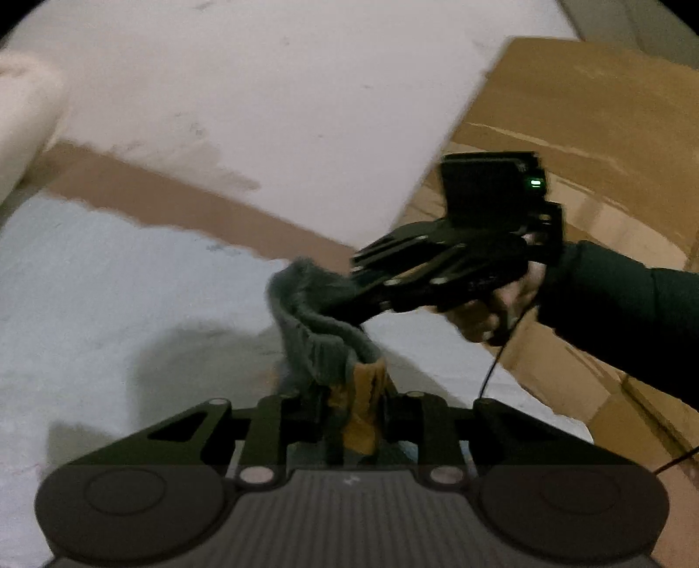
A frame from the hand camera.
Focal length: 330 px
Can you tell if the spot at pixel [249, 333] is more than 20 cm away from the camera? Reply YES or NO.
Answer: YES
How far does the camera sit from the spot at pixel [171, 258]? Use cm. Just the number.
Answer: 43.7
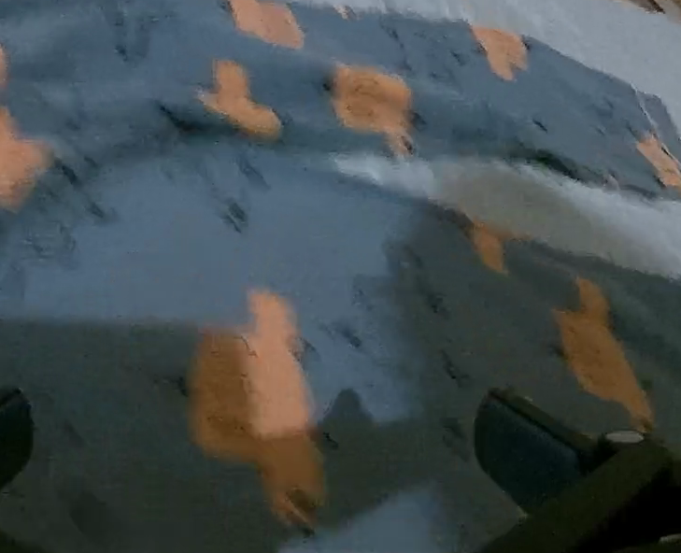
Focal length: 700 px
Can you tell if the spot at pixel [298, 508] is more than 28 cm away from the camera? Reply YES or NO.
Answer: NO
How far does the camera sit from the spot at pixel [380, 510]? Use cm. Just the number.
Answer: 22.9
